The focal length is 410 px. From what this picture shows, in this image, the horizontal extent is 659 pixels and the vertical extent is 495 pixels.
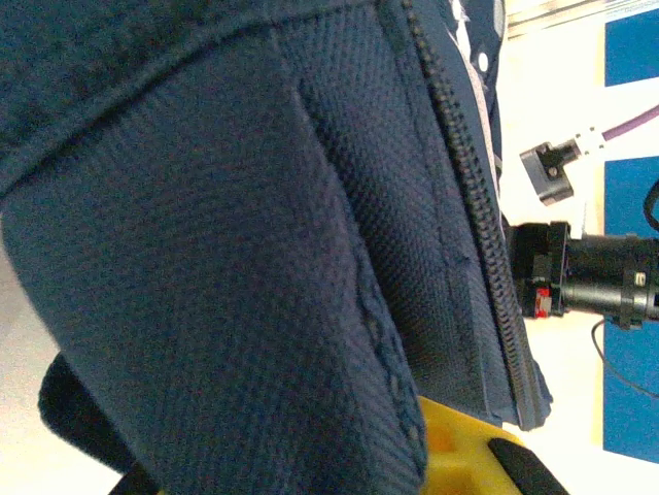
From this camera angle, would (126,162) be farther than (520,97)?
No

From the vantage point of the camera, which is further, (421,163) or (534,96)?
(534,96)

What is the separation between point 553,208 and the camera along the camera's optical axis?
630 mm

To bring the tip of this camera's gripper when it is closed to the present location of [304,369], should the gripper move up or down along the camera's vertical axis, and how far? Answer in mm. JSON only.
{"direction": "up", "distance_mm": 20}

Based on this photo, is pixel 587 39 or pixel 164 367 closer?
pixel 164 367

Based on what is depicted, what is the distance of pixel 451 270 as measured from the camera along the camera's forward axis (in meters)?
0.070

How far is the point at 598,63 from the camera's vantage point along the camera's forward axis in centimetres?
60.1

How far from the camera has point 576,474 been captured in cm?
60.2

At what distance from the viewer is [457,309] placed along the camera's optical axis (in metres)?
0.074

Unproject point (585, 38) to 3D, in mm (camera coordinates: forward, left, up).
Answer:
(612, -390, 318)

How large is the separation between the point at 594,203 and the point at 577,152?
1.244ft

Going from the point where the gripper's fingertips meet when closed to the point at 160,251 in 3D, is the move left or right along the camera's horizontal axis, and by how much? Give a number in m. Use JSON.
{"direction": "left", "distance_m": 0.023}

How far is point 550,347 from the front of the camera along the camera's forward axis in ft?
2.059

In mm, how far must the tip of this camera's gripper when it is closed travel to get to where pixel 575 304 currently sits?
250

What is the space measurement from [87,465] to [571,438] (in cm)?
68.4

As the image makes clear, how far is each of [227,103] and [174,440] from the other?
0.044 m

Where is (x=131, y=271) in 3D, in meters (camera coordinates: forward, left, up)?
(0.051, 0.025, -0.003)

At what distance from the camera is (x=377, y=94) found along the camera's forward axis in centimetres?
5.6

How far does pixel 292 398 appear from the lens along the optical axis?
5.1 centimetres

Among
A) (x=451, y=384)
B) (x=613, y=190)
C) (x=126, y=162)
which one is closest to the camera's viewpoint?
(x=126, y=162)

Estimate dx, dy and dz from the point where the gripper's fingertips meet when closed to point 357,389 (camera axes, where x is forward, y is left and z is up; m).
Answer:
(-0.043, -0.002, 0.017)

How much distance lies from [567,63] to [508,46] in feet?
0.330

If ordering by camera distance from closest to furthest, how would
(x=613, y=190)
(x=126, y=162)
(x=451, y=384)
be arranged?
(x=126, y=162) < (x=451, y=384) < (x=613, y=190)

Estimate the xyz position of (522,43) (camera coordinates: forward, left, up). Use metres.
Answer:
(0.661, -0.318, 0.335)

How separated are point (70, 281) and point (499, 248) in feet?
0.224

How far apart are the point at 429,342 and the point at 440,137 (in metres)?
0.038

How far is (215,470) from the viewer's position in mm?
52
